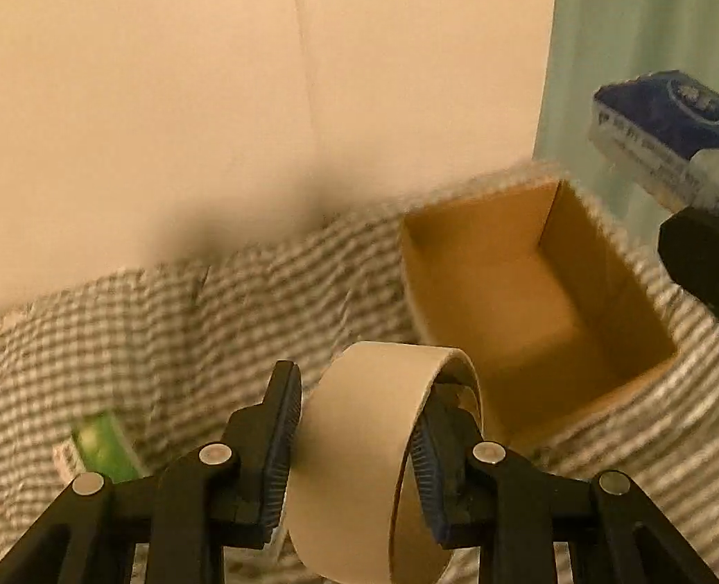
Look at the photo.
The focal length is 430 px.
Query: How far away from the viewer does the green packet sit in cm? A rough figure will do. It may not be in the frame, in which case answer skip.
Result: 31
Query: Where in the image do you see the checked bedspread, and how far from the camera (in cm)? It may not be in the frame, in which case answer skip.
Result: x=157, y=318, 44 cm
